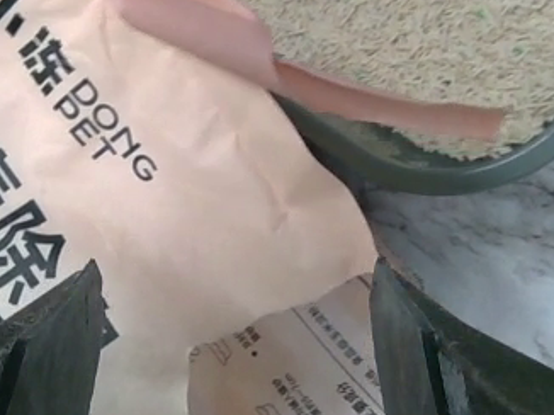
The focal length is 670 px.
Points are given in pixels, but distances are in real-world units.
distance point <542, 337> to point <271, 113>: 16.8 centimetres
point <24, 213> distance from lens: 18.4 centimetres
measured depth of point <512, 39>: 27.4 centimetres
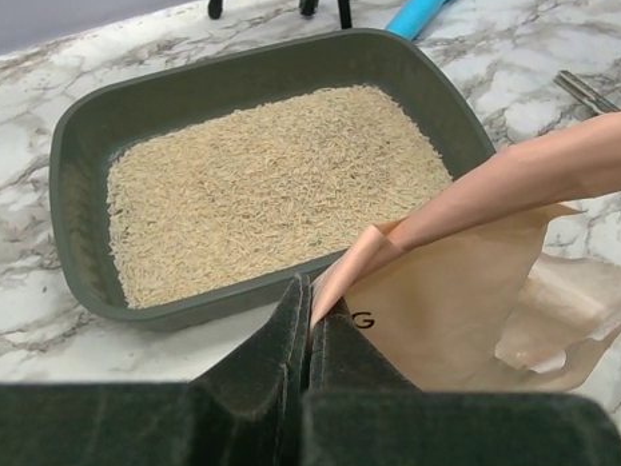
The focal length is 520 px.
distance point <606, 138> to point <219, 138>: 46.1 centimetres
point <243, 246> distance from lens: 45.3 centimetres
measured depth of point <250, 285>: 36.8 centimetres
